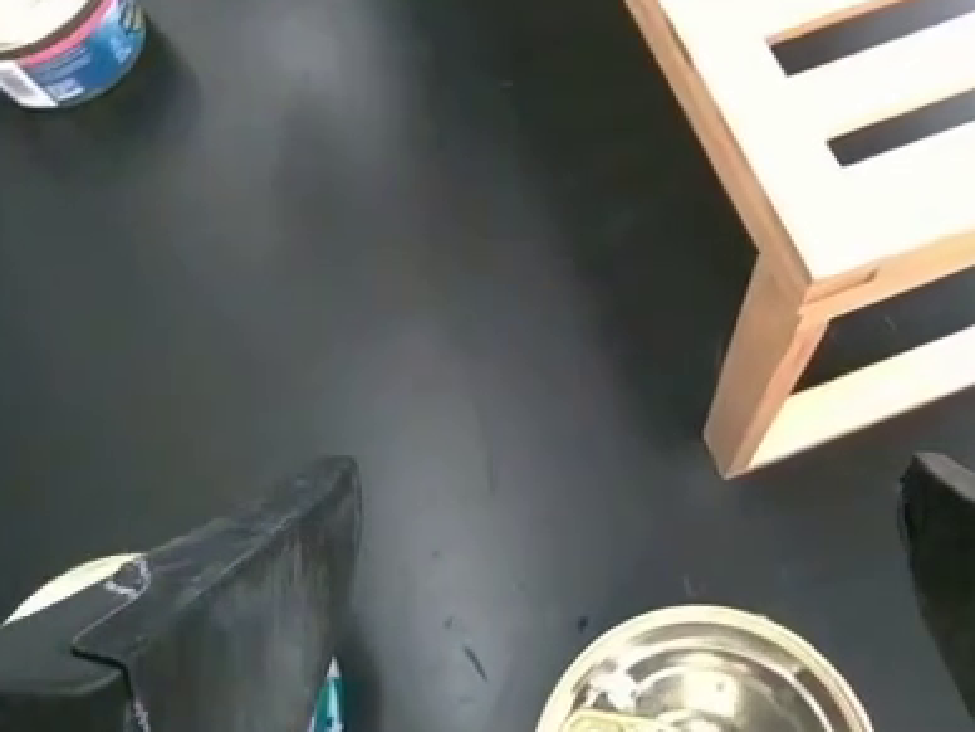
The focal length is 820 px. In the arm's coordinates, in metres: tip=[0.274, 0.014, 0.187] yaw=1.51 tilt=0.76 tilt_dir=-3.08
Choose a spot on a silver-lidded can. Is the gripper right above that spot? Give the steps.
Silver-lidded can: pixel (704, 720)
Spot straight below the gripper: (659, 624)
Gap right in the image ≈ 0.011 m
Gap up in the image ≈ -0.029 m
Image right, in the arm's axes = (cos(yaw), sin(yaw)) = (cos(1.51), sin(1.51)) = (0.061, 0.998)
Image up, in the arm's axes = (-sin(yaw), cos(yaw)) = (-0.998, 0.061)
Move = gap right × image right + gap up × image up = 0.011 × (0.061, 0.998) + (-0.029) × (-0.998, 0.061) = (0.030, 0.009) m
New position = tip + move = (0.274, 0.014) + (0.030, 0.009) = (0.304, 0.023) m
Length of the move = √(0.030² + 0.009²) = 0.031 m
Lined up (within 0.02 m)? 0.031 ≥ 0.02, so no
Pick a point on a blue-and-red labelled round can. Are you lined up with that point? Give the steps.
Blue-and-red labelled round can: pixel (28, 3)
Spot straight below the gripper: (659, 624)
Gap right in the image ≈ -0.275 m
Gap up in the image ≈ 0.268 m
Image right, in the arm's axes = (cos(yaw), sin(yaw)) = (cos(1.51), sin(1.51)) = (0.061, 0.998)
Image up, in the arm's axes = (-sin(yaw), cos(yaw)) = (-0.998, 0.061)
Move = gap right × image right + gap up × image up = -0.275 × (0.061, 0.998) + 0.268 × (-0.998, 0.061) = (-0.284, -0.258) m
New position = tip + move = (0.274, 0.014) + (-0.284, -0.258) = (-0.010, -0.244) m
Length of the move = √((-0.284)² + (-0.258)²) = 0.384 m
Lined up (within 0.02 m)? 0.384 ≥ 0.02, so no
